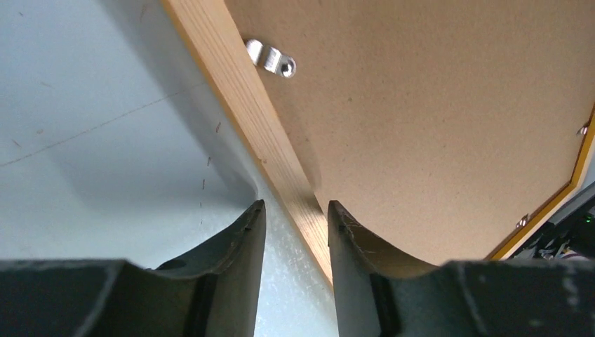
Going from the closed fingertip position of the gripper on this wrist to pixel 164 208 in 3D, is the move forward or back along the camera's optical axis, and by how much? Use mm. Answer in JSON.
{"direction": "back", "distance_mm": 20}

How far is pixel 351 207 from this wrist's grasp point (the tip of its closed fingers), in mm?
49

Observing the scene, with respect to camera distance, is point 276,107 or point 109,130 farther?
point 276,107

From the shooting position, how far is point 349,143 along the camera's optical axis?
0.165m

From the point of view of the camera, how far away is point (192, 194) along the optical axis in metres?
0.133

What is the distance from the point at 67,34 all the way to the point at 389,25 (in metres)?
0.130

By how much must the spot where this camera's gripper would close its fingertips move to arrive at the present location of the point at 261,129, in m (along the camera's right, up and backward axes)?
(-0.015, 0.036, 0.018)

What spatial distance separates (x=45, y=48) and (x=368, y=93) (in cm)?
13.1

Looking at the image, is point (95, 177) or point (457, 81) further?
point (457, 81)

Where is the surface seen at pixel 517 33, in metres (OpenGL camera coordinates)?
(0.147, 0.091, -0.201)

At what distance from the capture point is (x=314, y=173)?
16.0 centimetres

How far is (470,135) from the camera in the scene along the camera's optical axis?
22.1 cm

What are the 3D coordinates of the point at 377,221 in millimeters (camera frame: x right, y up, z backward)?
(52, -36, -204)

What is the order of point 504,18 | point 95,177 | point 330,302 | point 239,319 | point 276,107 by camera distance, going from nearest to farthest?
point 239,319
point 95,177
point 276,107
point 504,18
point 330,302

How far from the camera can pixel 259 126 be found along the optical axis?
130mm

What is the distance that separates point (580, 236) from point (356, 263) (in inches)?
23.20

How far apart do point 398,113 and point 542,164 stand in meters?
0.238

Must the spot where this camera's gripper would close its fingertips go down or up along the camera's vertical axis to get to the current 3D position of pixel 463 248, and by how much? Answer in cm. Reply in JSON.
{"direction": "down", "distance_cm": 5.8}

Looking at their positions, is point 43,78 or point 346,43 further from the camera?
point 346,43

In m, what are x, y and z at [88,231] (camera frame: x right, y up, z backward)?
(-0.083, -0.024, -0.117)

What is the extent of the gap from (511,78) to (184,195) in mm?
236

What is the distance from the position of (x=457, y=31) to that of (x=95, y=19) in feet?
0.580

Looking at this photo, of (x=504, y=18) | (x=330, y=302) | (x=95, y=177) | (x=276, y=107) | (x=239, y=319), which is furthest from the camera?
(x=330, y=302)

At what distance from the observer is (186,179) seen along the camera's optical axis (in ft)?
0.421

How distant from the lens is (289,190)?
0.152 m

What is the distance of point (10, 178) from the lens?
98 mm

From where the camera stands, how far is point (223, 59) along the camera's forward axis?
11.1cm
